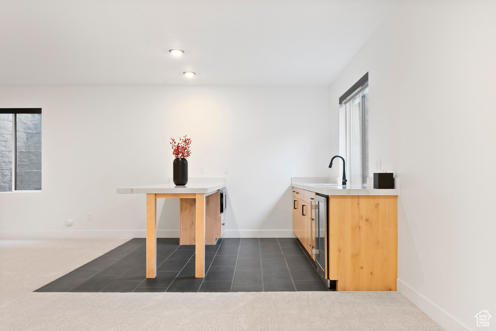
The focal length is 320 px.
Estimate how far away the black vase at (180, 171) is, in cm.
342.4
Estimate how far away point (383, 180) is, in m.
2.56
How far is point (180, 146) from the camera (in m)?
3.59
